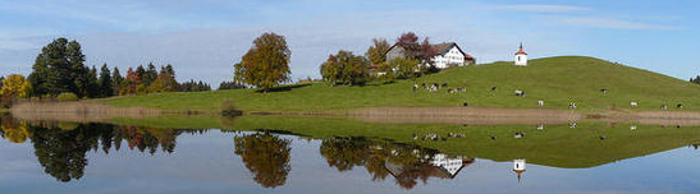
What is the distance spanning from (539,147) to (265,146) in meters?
17.8

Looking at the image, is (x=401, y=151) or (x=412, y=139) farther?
(x=412, y=139)

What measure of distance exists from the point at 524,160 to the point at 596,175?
16.8 feet

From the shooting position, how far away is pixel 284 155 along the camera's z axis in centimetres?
2905

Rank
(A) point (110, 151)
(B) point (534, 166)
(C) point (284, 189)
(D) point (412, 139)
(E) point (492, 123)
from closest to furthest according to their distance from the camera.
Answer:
(C) point (284, 189) < (B) point (534, 166) < (A) point (110, 151) < (D) point (412, 139) < (E) point (492, 123)

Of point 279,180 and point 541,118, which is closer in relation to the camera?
point 279,180

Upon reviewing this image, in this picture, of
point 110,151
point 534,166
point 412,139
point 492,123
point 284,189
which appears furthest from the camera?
point 492,123

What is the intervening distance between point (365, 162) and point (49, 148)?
19.3m

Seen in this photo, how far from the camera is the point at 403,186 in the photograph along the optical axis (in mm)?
19245

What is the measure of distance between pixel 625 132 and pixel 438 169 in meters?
34.7

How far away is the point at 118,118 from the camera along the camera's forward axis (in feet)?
251

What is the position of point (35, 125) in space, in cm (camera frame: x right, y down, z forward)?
(-3317, 305, 5821)

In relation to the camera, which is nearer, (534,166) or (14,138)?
(534,166)

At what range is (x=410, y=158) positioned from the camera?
27716mm

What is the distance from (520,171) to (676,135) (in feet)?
105

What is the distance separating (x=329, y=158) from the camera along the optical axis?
27.5m

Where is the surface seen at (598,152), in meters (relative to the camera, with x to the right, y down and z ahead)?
(15.09, 3.38, 31.92)

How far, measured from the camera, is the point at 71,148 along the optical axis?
105 feet

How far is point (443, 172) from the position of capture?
22.7 meters

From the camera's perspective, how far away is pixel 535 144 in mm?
36522

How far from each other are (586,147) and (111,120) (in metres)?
56.1

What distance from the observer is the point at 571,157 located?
2929cm

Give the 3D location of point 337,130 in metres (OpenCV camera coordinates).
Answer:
(-1.10, 3.05, 48.32)
